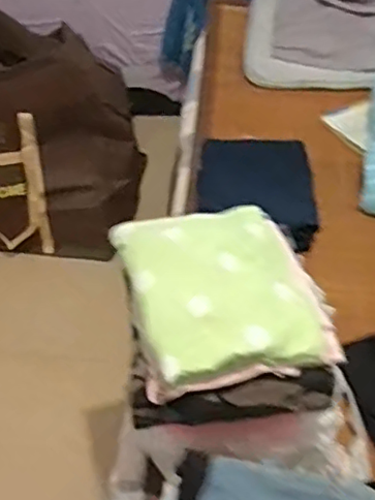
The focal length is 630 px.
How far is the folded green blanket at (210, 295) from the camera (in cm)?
87.5
